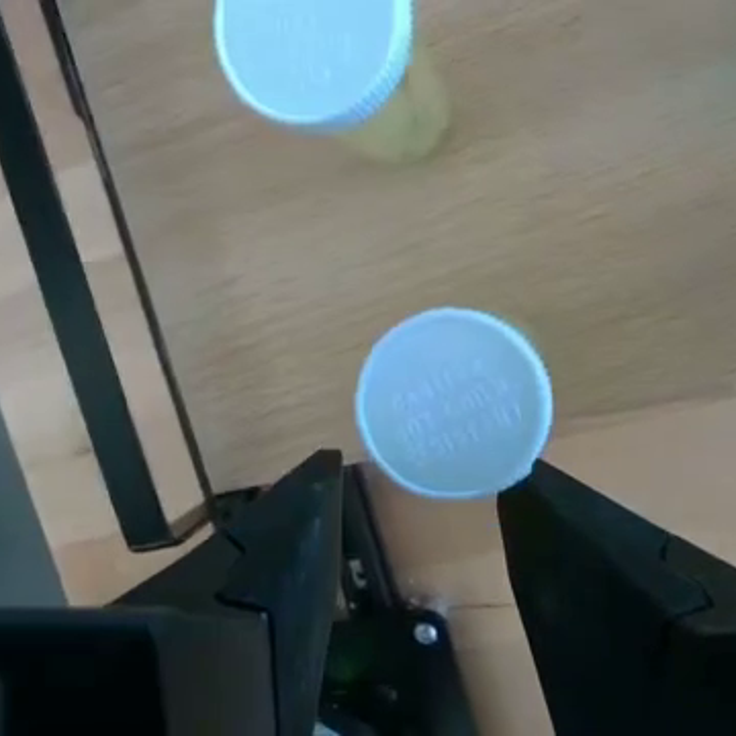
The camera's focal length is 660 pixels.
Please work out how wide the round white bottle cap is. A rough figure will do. Something like 24 mm.
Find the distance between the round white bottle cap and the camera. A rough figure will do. The round white bottle cap sits about 82 mm away.
